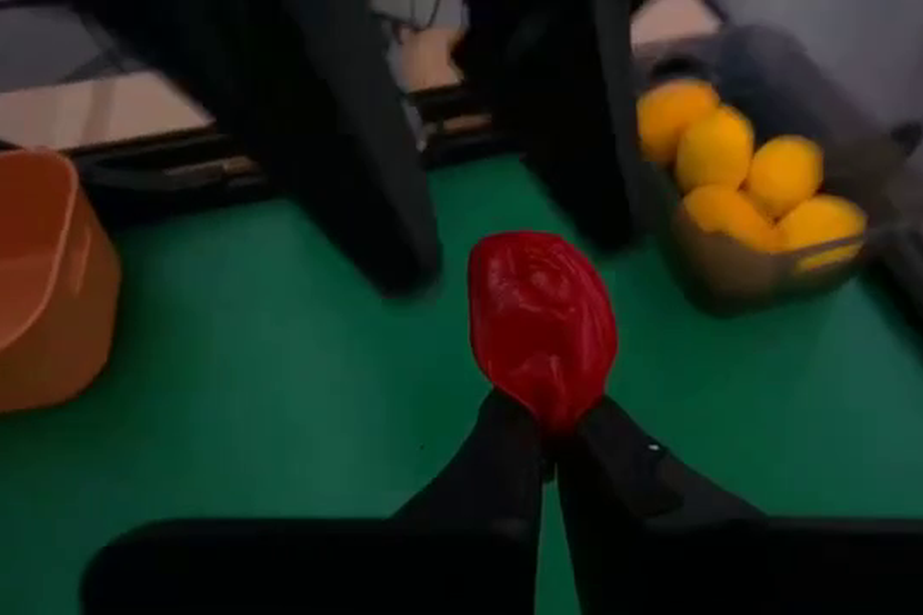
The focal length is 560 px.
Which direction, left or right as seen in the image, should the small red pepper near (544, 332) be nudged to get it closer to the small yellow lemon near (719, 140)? right
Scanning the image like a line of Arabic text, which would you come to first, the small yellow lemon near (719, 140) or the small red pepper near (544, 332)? the small yellow lemon
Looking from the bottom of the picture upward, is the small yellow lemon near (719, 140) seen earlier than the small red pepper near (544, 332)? no
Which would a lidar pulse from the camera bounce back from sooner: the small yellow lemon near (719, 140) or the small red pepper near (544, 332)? the small red pepper
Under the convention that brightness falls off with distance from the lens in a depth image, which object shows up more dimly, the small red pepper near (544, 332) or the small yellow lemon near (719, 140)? the small yellow lemon
